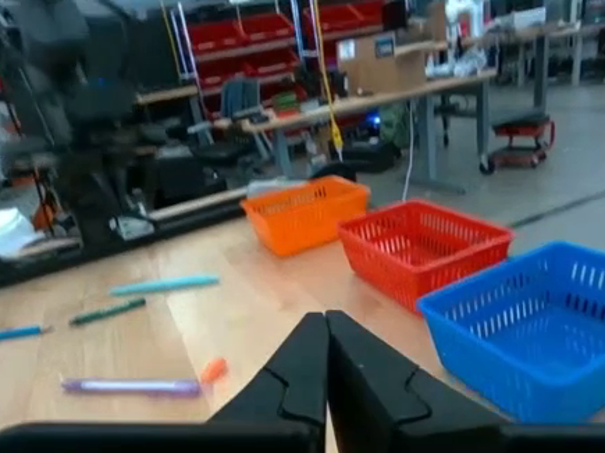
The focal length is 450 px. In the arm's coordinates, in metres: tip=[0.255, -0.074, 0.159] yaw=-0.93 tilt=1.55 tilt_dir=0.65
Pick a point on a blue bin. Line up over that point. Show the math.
Blue bin: pixel (559, 327)
Spot straight below the gripper: below the picture
Offset right in the picture ≈ 0.183 m
Offset up in the picture ≈ 0.212 m
Picture right, in the arm's axes = (cos(yaw), sin(yaw)) = (cos(-0.93), sin(-0.93)) = (0.598, -0.802)
Picture up, in the arm's axes = (-sin(yaw), cos(yaw)) = (0.802, 0.598)
Move = offset right × picture right + offset up × picture up = 0.183 × (0.598, -0.802) + 0.212 × (0.802, 0.598) = (0.279, -0.020) m
Goal = tip + move = (0.255, -0.074) + (0.279, -0.020) = (0.534, -0.094) m
Distance to move = √(0.279² + (-0.020)²) = 0.280 m
Lined up before moving (within 0.02 m)? 0.280 ≥ 0.02, so no
